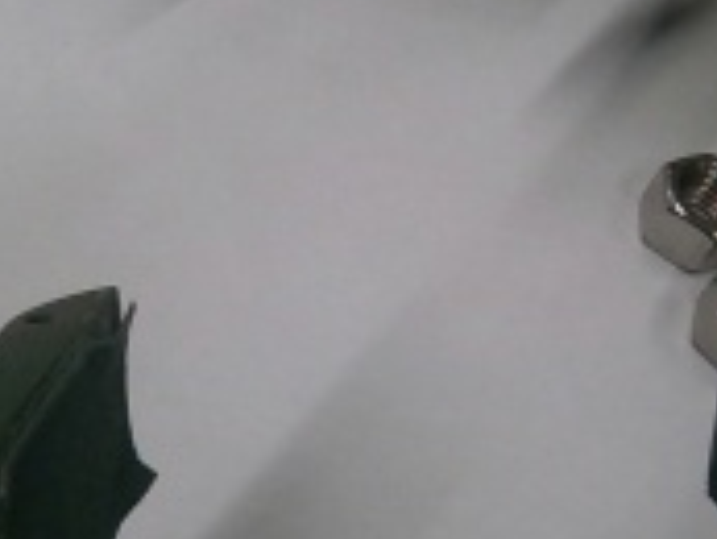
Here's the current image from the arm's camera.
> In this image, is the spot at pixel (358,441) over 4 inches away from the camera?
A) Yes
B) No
A) Yes
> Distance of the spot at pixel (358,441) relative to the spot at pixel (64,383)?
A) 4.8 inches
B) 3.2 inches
B) 3.2 inches
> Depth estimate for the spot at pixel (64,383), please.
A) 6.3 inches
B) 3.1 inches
B) 3.1 inches
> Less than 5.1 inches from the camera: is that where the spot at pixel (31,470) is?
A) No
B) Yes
B) Yes
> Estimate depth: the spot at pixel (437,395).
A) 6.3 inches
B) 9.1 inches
A) 6.3 inches
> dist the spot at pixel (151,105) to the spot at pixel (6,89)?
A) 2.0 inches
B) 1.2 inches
B) 1.2 inches
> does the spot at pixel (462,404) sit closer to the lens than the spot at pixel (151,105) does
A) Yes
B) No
A) Yes
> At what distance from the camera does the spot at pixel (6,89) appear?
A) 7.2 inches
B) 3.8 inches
A) 7.2 inches
